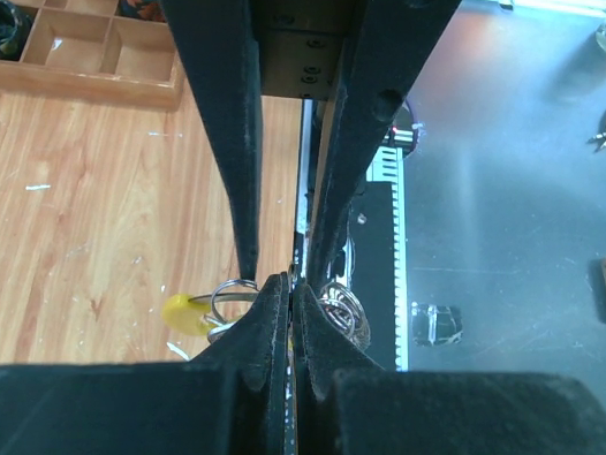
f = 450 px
Along the viewing direction, how far away is the point at (591, 214)? A rough figure will do.
Answer: 59 cm
The point at (591, 214) and the point at (177, 99): distance? A rough figure will do.
Answer: 55 cm
Find the distance between the point at (507, 333) and the camera. A rough figure will do.
Answer: 52 cm
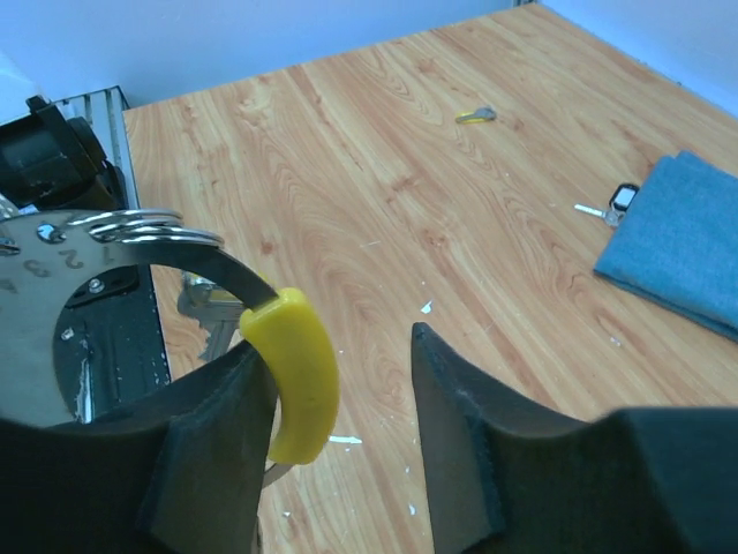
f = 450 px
Along the viewing direction, how far away is the point at (710, 211)? A rough figure will do.
Answer: 44 cm
The point at (710, 211) and the point at (308, 124): distance? A rough figure will do.
Answer: 46 cm
Find the distance between the point at (19, 247) and the camera. A rough figure will do.
Answer: 9 cm
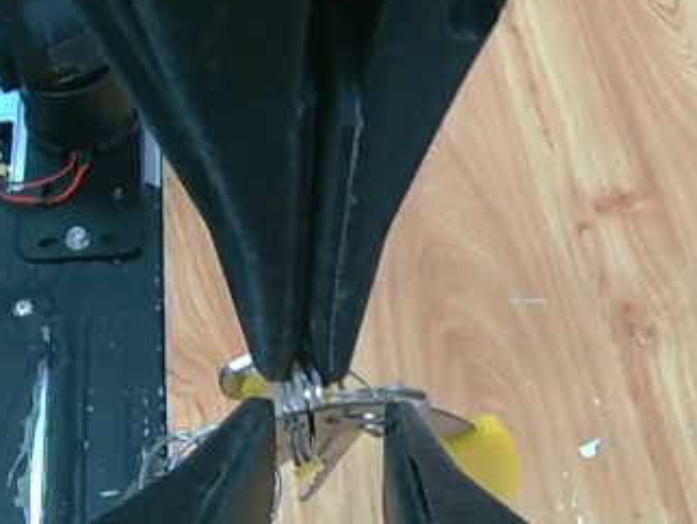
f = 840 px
Along the viewing direction, how far away is the point at (548, 405)? A rough figure will do.
Answer: 47 cm
The point at (247, 122) and the point at (656, 105): distance? A rough figure will do.
Answer: 54 cm
Find the distance between the point at (470, 163) and the camera. A rough figure will do.
Answer: 55 cm
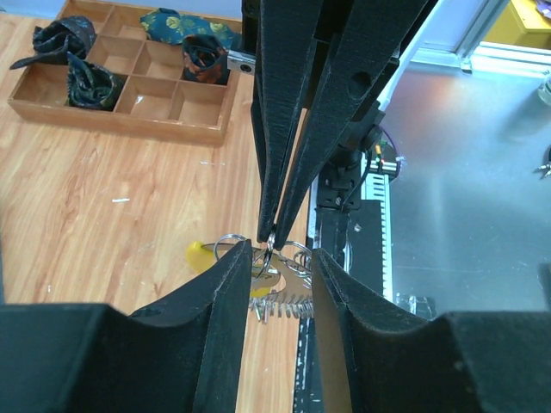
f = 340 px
Along the viewing direction, how far away is the point at (428, 155)? A rough figure will do.
Answer: 60 cm
The point at (490, 399) and the point at (308, 67): distance? A rough figure will do.
Answer: 11 cm
Find the distance between the point at (310, 230) and the camera. A rough figure will do.
Answer: 53 cm
